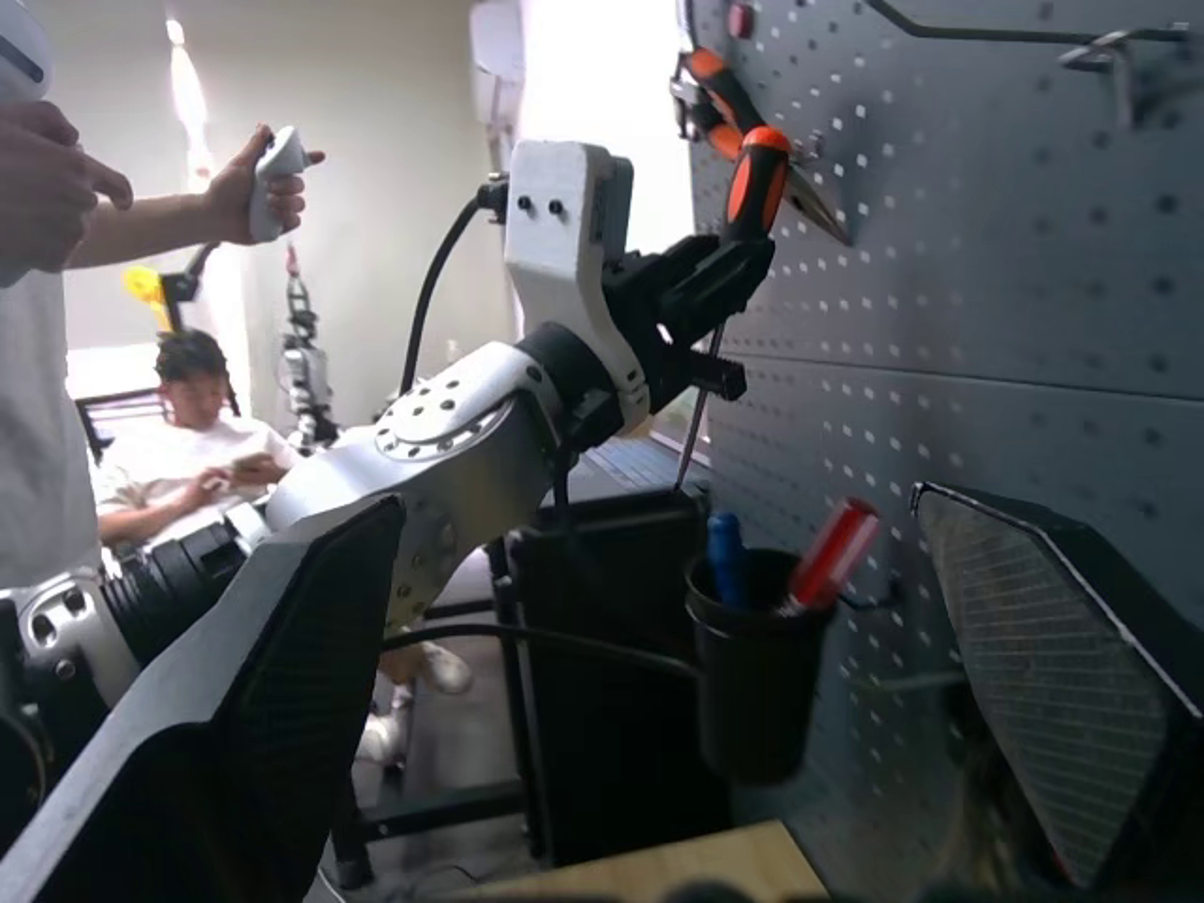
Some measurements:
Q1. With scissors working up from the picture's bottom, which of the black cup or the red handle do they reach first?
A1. The black cup.

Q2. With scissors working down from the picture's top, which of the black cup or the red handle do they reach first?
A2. The red handle.

